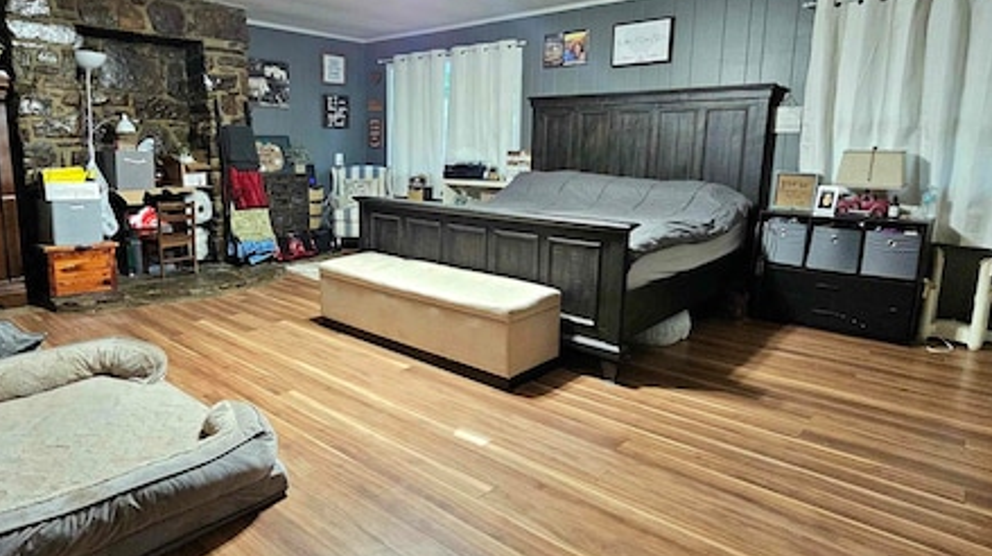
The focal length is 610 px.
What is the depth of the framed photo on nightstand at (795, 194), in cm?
427.0
